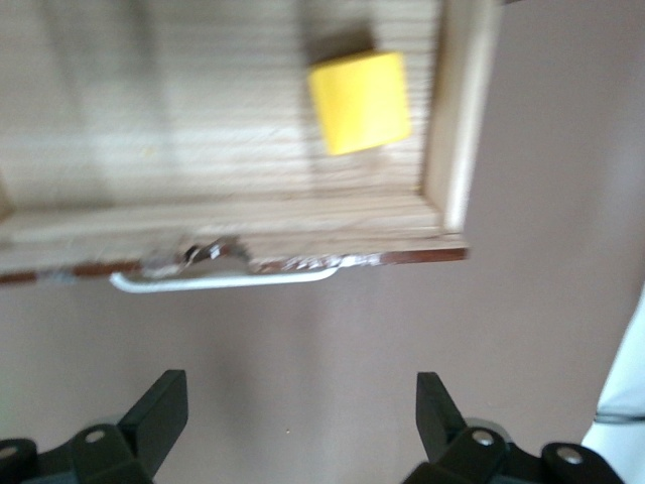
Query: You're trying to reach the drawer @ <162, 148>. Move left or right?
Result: Left.
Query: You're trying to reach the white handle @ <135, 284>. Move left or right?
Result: Left.
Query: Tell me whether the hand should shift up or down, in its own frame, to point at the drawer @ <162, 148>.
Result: Up.
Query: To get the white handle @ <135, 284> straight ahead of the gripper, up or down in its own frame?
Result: Up.
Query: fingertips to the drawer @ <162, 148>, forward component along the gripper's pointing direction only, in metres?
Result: Roughly 0.113 metres.
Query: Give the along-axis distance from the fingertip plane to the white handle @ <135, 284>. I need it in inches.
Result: Roughly 5.0 inches.
